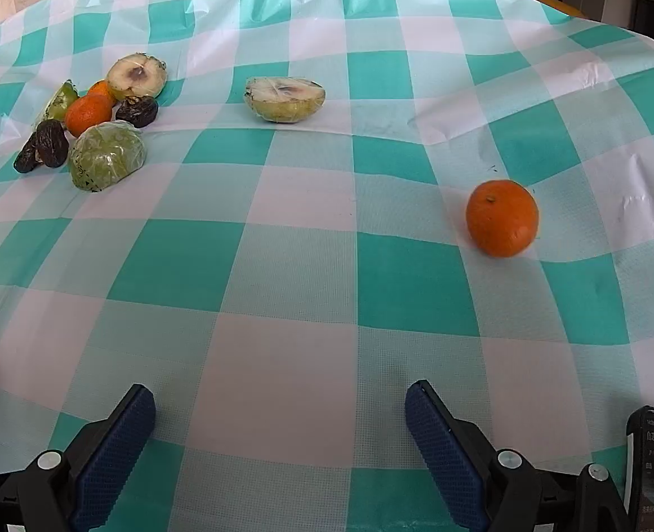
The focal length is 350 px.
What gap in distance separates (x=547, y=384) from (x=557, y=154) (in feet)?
0.488

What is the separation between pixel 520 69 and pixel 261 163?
22.9cm

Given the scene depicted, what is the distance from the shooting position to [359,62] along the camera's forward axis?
0.286 metres

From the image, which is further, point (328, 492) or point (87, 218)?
point (87, 218)

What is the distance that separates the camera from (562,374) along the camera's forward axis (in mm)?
132

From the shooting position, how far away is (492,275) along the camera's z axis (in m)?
0.169

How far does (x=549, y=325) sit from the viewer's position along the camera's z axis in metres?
0.151

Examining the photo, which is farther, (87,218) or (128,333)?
(87,218)

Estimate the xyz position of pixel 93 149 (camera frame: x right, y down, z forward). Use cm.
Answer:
(-14.9, -8.1, 18.1)

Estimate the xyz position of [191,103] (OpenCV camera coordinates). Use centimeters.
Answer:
(-12.4, -16.0, 29.1)

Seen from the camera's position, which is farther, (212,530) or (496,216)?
(496,216)

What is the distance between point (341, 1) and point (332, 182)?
0.249 metres

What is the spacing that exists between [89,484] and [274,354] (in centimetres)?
8.3

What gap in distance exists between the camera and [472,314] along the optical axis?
150mm

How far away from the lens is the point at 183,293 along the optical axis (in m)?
0.143

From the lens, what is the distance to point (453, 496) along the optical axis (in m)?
0.071

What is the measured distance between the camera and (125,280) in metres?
0.144
